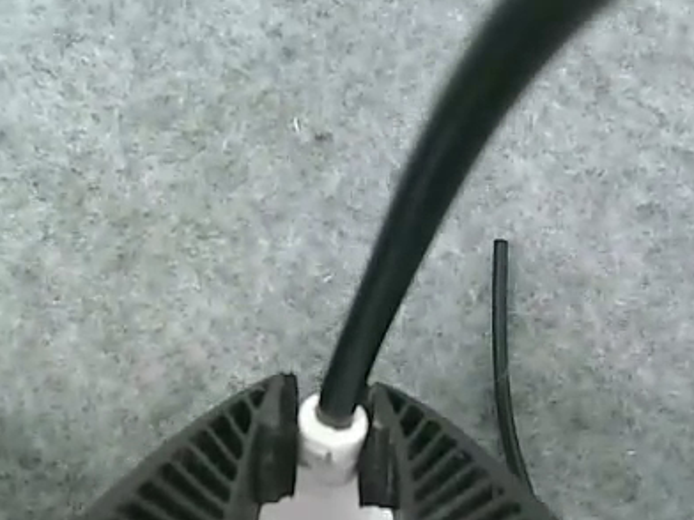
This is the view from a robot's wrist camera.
Prompt: depth from camera for the spot at pixel (323, 57)
Round it.
Response: 20 cm.

Prompt: Find the real distance, not the image one, between the spot at pixel (399, 402) and the spot at pixel (209, 386). Round it.
Response: 7 cm.

Prompt: Depth comparison between the spot at pixel (68, 489) and the spot at pixel (220, 469): which is farther?
Response: The spot at pixel (68, 489).

Prompt: How far away from the viewer does the spot at pixel (579, 239) sit? Round it.
Response: 19 cm.

Prompt: Could you figure out which of the spot at pixel (326, 193) and the spot at pixel (399, 402) is farther away?
Response: The spot at pixel (326, 193).

Prompt: How far do you reckon the spot at pixel (579, 239) is from the spot at pixel (323, 57)? Round it.
Response: 8 cm.

